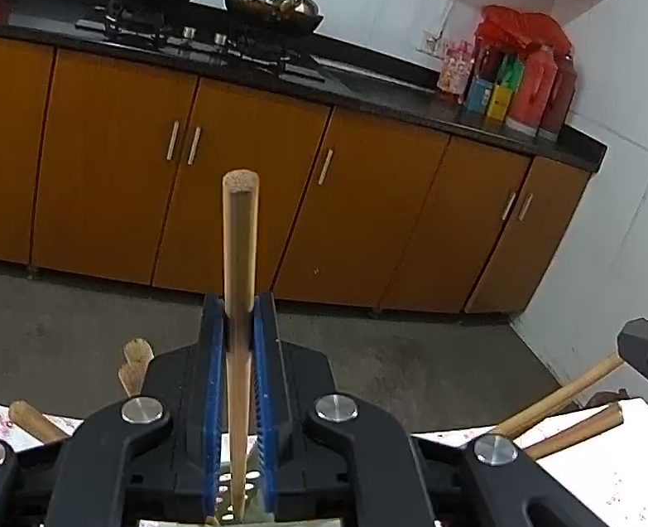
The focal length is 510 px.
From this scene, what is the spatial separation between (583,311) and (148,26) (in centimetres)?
182.0

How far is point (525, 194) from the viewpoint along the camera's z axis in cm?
172.4

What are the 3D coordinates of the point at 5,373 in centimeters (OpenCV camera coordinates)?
(-74.9, 29.6, 104.4)

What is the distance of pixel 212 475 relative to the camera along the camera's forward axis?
0.243ft

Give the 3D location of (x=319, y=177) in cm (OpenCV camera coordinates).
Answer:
(-1.3, -24.2, 143.9)

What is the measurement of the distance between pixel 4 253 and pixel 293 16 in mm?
1096

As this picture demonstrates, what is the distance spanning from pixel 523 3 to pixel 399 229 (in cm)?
123.9

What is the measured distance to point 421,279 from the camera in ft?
5.868

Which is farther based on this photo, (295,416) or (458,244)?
(458,244)

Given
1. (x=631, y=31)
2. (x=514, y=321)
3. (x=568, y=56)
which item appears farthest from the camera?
(x=514, y=321)

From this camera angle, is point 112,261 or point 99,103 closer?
point 99,103

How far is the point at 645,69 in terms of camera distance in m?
1.561

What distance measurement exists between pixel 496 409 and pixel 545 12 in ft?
5.572

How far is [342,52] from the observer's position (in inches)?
71.00

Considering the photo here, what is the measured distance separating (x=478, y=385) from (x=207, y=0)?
1.636 metres

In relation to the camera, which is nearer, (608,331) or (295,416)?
(295,416)

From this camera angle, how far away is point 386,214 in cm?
158.1

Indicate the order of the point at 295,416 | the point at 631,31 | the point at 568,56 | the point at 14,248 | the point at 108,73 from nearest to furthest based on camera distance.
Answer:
the point at 295,416 → the point at 108,73 → the point at 14,248 → the point at 631,31 → the point at 568,56

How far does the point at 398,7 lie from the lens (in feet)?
5.856

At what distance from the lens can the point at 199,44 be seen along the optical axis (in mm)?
1266

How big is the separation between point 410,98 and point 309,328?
2.731ft

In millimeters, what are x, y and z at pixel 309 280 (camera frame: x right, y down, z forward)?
(-44, 54, 1639)

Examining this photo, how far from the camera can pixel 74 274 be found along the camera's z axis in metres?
1.456
